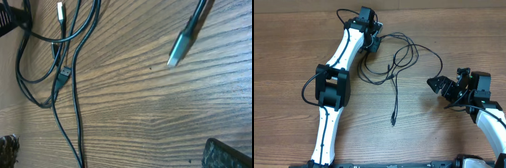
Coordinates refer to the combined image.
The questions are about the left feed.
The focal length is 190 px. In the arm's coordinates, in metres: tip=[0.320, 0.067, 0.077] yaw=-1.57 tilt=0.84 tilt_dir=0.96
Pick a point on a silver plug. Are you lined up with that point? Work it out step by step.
Silver plug: pixel (179, 48)
Going straight down, the gripper lands at: (184, 120)
Gap right in the picture ≈ -0.002 m
Gap up in the picture ≈ 0.061 m
Picture right, in the arm's axes = (cos(yaw), sin(yaw)) = (cos(-1.57), sin(-1.57)) = (0.001, -1.000)
Picture up, in the arm's axes = (-sin(yaw), cos(yaw)) = (1.000, 0.001)
Move = gap right * picture right + gap up * picture up = -0.002 * (0.001, -1.000) + 0.061 * (1.000, 0.001) = (0.061, 0.002) m
New position = tip + move = (0.320, 0.067) + (0.061, 0.002) = (0.381, 0.069) m
Distance to move = sqrt(0.061^2 + 0.002^2) = 0.061 m
Lined up (within 0.02 m)? 0.061 >= 0.02, so no
